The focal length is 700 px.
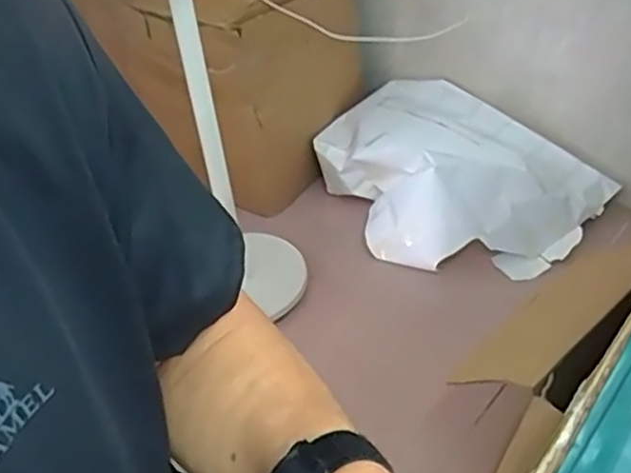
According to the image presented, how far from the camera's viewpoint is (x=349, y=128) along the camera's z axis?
1.719 metres

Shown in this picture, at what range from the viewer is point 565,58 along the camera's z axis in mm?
1592

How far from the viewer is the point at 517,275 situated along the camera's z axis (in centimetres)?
154.6

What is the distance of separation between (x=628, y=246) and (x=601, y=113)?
1.006ft

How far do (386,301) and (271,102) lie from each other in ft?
1.737

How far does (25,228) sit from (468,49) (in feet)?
5.495

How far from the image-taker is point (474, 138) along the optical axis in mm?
1600

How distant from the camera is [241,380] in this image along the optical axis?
0.359 m

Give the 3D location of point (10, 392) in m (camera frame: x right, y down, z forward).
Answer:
(-0.102, 0.052, 0.236)

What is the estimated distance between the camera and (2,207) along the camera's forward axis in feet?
0.758

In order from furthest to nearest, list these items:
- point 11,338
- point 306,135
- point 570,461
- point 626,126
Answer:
point 306,135
point 626,126
point 570,461
point 11,338

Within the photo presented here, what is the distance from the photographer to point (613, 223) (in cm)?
162.1

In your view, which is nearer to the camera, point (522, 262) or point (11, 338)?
point (11, 338)

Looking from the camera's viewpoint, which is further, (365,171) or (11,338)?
(365,171)

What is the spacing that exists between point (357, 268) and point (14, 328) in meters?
1.419

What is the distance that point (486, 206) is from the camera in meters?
1.544

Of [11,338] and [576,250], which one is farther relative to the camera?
[576,250]

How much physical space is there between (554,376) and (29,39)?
876 mm

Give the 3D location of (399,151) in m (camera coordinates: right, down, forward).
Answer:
(0.190, -0.193, 1.586)

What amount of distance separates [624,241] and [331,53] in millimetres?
809

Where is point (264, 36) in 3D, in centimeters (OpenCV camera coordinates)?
(-11.2, -43.5, 152.5)

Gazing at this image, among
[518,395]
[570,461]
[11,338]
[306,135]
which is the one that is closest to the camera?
[11,338]

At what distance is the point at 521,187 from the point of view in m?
1.544
